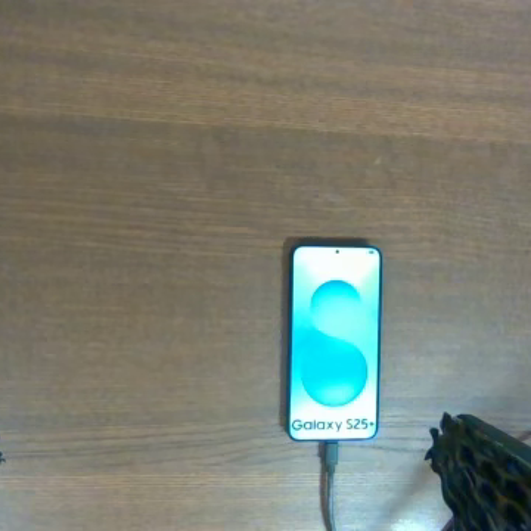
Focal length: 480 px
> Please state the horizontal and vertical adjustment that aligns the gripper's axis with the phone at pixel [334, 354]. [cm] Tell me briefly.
Move 8.7 cm to the right and 16.2 cm down.
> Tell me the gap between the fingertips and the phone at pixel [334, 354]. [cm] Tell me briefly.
roughly 30.8 cm
